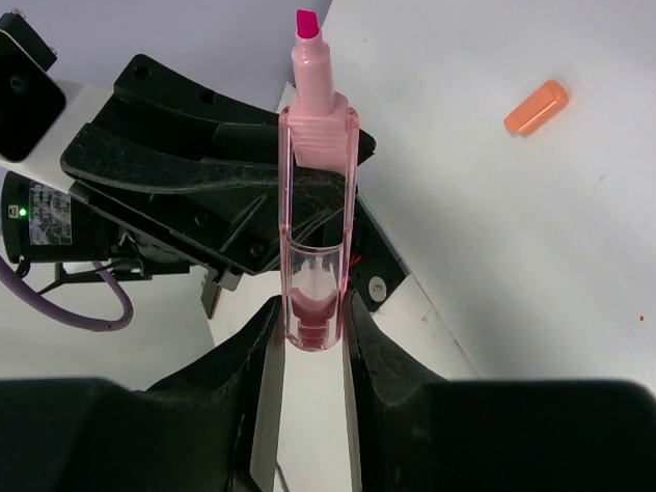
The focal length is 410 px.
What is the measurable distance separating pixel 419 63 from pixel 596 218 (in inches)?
9.32

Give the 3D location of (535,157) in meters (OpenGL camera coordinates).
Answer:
(0.165, 0.071, -0.324)

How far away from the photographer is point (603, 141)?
0.929 ft

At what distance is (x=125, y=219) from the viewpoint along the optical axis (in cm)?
19.8

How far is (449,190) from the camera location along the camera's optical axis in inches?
15.60

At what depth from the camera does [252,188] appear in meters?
0.174

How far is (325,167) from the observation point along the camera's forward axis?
0.135m

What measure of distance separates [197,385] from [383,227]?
16.48 inches

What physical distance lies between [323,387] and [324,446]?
8.8cm

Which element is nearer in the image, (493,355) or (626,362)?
(626,362)

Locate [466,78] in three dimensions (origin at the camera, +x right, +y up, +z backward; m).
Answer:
(0.128, 0.155, -0.377)

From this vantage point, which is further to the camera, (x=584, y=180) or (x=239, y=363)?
(x=584, y=180)

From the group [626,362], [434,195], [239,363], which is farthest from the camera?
[434,195]

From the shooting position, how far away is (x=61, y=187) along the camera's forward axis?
189mm

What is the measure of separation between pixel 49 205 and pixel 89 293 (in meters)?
0.716

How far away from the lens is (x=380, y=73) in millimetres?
475

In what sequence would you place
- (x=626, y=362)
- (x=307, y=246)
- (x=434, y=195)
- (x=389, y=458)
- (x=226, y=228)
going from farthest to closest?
(x=434, y=195) > (x=626, y=362) > (x=226, y=228) > (x=307, y=246) > (x=389, y=458)

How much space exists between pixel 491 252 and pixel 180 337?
0.950 metres

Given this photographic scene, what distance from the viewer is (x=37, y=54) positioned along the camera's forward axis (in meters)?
0.181

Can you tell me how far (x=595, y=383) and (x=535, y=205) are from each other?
0.329 meters

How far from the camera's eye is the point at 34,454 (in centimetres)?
3.0

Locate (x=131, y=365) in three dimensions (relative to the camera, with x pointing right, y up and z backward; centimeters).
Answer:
(-52.4, -32.0, -108.7)

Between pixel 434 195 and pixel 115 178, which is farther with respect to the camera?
pixel 434 195
